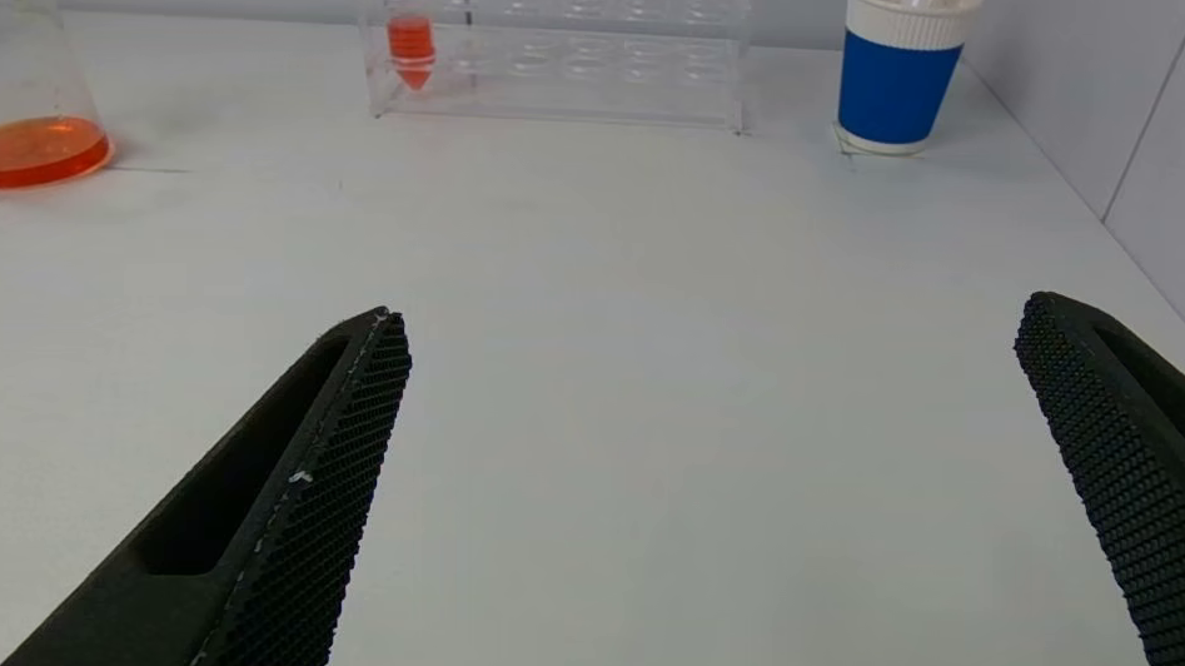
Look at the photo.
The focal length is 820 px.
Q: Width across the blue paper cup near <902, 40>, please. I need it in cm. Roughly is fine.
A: 6 cm
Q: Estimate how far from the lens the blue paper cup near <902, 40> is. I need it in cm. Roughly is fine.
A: 45 cm
